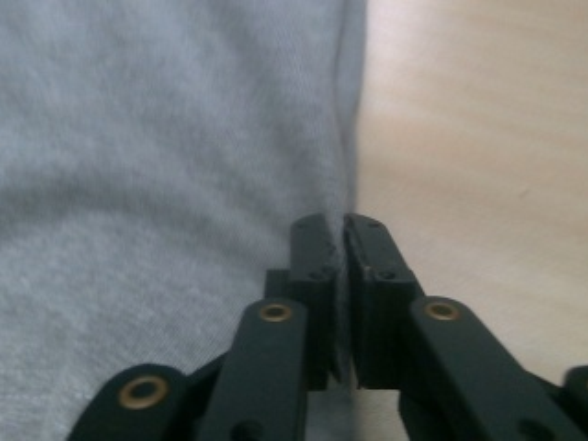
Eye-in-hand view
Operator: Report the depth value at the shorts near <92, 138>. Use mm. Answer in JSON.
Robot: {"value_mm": 137}
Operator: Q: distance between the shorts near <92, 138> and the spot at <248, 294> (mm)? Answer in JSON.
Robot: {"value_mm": 81}
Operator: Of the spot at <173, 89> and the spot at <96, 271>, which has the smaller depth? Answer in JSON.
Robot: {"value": "spot at <96, 271>"}
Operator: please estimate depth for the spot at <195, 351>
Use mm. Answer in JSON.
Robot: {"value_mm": 94}
